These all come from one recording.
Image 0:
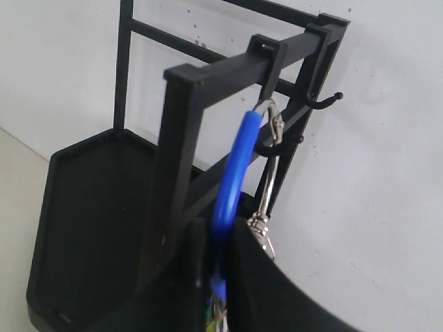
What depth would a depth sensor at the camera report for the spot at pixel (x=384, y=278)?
Relative to the camera, the spot at pixel (x=384, y=278) sits at a depth of 359 mm.

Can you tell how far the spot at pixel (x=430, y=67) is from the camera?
The range from the camera to the spot at pixel (x=430, y=67) is 271 mm.

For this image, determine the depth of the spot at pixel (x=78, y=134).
Along the camera's viewing axis, the spot at pixel (x=78, y=134) is 573 mm out.

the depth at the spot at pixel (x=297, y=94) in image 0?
Along the camera's viewing axis, the spot at pixel (x=297, y=94) in image 0 is 270 mm out.

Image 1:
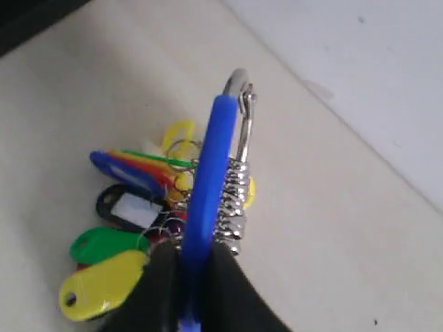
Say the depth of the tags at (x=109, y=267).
Measured from the camera, the tags at (x=109, y=267) are 212 mm away.

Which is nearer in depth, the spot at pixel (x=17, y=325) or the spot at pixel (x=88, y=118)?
Comparing the spot at pixel (x=17, y=325) with the spot at pixel (x=88, y=118), the nearer to the camera is the spot at pixel (x=17, y=325).

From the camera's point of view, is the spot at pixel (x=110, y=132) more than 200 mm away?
yes

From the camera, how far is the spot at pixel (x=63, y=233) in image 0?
The distance between the camera and the spot at pixel (x=63, y=233) in image 0 comes out to 309 mm.

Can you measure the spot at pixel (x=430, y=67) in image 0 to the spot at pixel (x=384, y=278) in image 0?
Straight-line distance, the spot at pixel (x=430, y=67) in image 0 to the spot at pixel (x=384, y=278) in image 0: 218 mm.

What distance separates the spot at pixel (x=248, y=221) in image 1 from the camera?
The distance between the lens and the spot at pixel (x=248, y=221) in image 1 is 262 mm.

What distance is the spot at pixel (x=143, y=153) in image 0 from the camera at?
The distance between the camera and the spot at pixel (x=143, y=153) in image 0 comes out to 433 mm.

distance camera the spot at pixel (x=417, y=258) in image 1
The camera is separated from the spot at pixel (x=417, y=258) in image 1 by 283 mm.

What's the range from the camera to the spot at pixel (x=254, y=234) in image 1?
The distance between the camera and the spot at pixel (x=254, y=234) in image 1 comes out to 261 mm.

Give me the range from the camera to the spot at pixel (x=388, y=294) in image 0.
Measured from the camera, the spot at pixel (x=388, y=294) in image 0 is 362 mm away.

